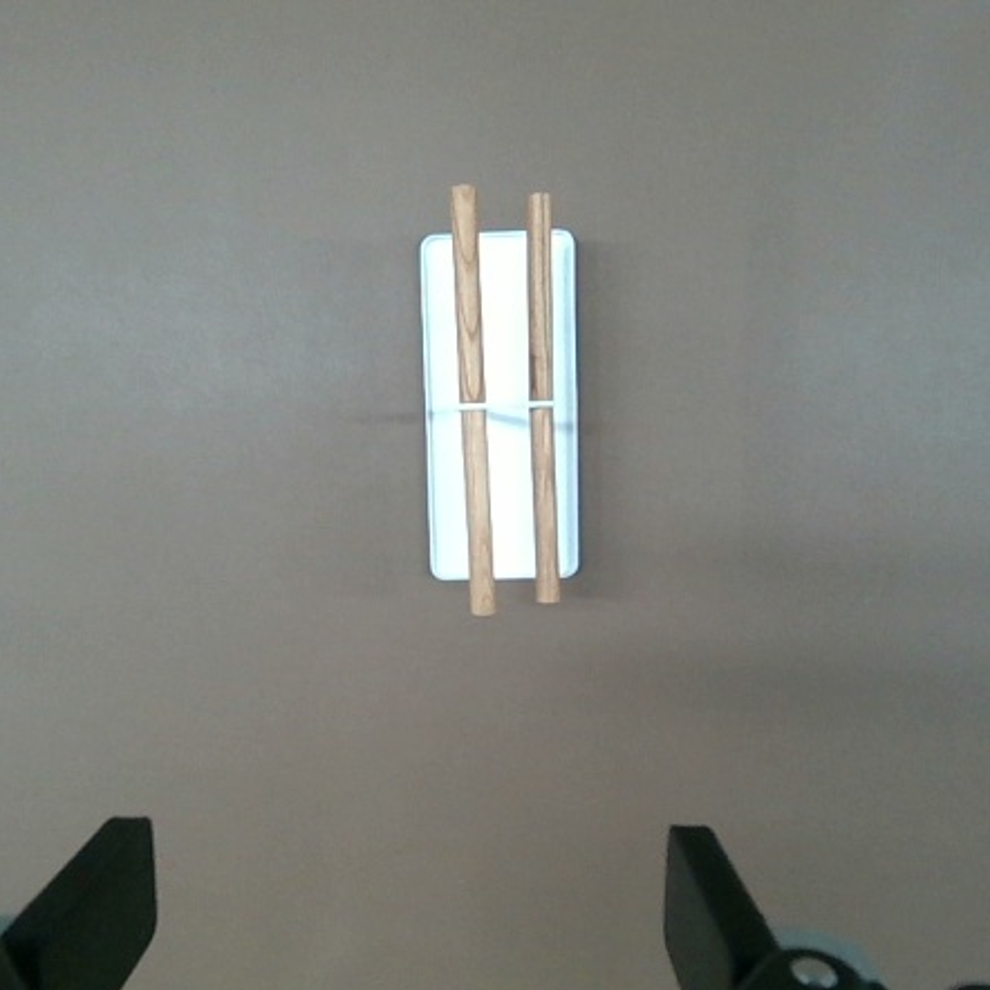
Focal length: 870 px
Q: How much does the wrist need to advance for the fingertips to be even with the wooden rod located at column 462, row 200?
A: 33.3 cm
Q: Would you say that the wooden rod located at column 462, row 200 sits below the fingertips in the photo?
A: no
